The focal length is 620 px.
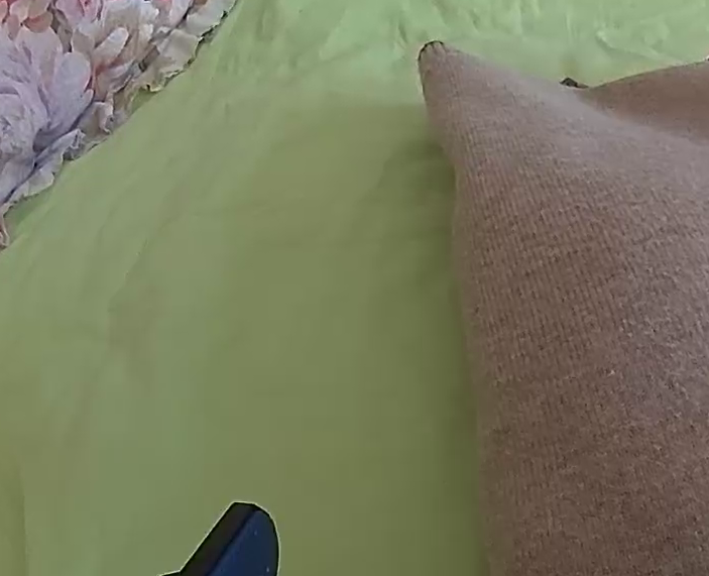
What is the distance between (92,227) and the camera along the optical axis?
1.194ft

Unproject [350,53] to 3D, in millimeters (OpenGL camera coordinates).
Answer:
(-9, 166, -427)

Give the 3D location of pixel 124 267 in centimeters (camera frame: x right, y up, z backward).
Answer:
(-12.7, 1.2, -32.5)

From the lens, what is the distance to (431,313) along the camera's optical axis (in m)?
0.246

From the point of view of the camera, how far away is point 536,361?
0.536 feet

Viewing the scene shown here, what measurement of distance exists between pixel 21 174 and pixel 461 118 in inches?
13.55

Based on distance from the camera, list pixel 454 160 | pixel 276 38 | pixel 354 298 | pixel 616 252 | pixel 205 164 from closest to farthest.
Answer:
pixel 616 252, pixel 454 160, pixel 354 298, pixel 205 164, pixel 276 38

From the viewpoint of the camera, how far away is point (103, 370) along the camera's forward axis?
10.79 inches

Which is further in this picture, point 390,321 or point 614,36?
point 614,36

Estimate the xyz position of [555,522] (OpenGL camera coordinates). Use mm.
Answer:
(47, -57, -138)

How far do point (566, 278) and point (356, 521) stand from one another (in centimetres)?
10.2

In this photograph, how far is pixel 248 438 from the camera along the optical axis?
22.8 cm

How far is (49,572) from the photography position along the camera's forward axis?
20.6 centimetres

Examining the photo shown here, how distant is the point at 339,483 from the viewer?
0.205 metres

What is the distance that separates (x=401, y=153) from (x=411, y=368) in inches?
5.56

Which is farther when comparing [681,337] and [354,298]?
[354,298]

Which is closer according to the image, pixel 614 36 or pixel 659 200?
pixel 659 200

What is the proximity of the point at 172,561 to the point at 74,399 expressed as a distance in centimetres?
10.2

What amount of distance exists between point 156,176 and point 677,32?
0.363m

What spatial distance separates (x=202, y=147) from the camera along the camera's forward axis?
0.393 meters

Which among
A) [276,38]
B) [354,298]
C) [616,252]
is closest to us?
[616,252]

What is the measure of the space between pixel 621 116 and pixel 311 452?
192 millimetres

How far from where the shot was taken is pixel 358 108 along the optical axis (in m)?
0.373
